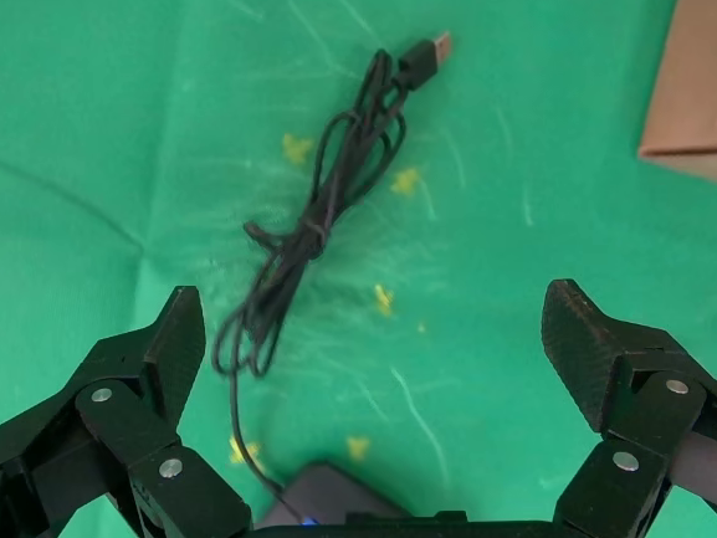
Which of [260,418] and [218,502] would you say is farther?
[260,418]

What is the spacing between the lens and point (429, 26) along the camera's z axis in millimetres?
270

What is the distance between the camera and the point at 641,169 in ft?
1.04

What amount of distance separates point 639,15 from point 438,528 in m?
0.33

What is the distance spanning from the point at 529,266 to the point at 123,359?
0.24m

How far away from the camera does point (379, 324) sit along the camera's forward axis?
0.29m

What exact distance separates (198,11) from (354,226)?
0.12 metres

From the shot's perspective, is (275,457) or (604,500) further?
(275,457)

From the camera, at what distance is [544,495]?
0.34 metres

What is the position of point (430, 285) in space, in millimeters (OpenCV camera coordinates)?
(38, 9, 290)

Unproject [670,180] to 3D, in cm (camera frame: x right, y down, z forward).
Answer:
(18.4, -5.2, 32.5)

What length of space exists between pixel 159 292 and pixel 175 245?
24 millimetres

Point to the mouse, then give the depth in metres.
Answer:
(329, 495), 0.287 metres

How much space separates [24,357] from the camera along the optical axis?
0.777 ft

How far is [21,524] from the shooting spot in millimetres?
85

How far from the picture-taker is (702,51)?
0.28 meters

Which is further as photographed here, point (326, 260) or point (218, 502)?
point (326, 260)

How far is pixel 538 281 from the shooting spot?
0.31 m
